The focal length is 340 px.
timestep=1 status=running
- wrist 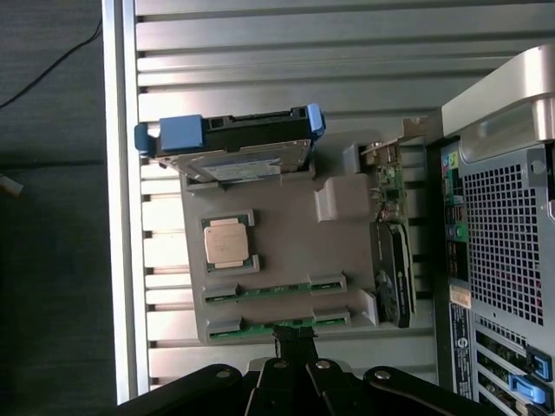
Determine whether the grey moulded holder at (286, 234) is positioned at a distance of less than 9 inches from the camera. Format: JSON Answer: {"result": false}
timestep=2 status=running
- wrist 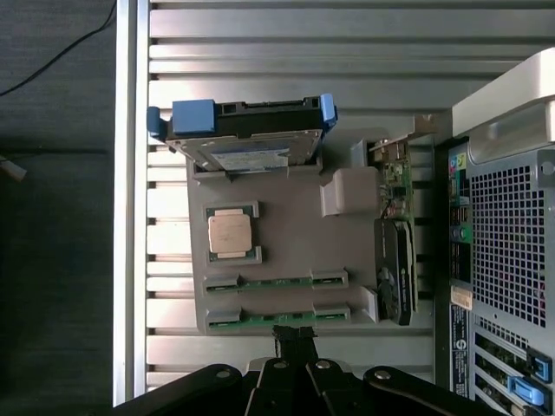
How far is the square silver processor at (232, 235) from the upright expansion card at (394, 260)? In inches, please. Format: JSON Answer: {"result_in": 6.2}
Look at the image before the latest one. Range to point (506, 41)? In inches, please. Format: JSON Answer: {"result_in": 14.5}
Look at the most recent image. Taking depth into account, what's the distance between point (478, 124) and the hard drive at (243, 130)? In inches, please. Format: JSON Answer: {"result_in": 7.5}
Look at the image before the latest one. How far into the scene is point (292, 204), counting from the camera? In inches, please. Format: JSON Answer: {"result_in": 14.4}
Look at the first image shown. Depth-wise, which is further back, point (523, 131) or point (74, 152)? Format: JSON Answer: {"result": "point (74, 152)"}
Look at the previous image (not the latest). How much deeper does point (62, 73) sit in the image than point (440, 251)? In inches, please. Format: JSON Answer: {"result_in": 37.6}
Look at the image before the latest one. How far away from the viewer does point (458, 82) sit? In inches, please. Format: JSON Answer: {"result_in": 14.5}
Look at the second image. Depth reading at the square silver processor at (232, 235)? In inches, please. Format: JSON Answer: {"result_in": 13.7}
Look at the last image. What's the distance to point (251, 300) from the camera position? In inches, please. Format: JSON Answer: {"result_in": 14.2}
